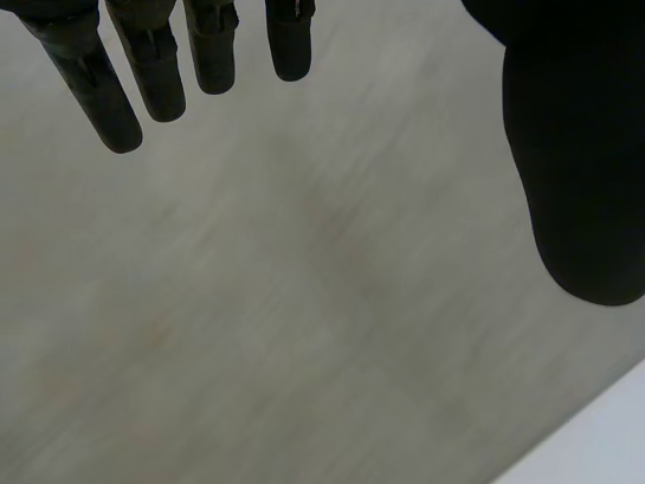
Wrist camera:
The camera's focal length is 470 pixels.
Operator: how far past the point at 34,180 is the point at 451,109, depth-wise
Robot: Roughly 15.4 cm
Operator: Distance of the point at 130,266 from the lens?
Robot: Roughly 58.8 cm
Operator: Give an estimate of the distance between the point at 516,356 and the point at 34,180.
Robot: Roughly 70.4 cm
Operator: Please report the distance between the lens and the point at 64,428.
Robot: Roughly 53.6 cm
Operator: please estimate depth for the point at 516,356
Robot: Roughly 68.1 cm
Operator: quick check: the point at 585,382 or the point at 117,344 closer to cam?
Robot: The point at 117,344
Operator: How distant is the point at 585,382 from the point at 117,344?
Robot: Roughly 66.6 cm
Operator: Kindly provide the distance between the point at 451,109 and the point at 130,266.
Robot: Roughly 52.8 cm
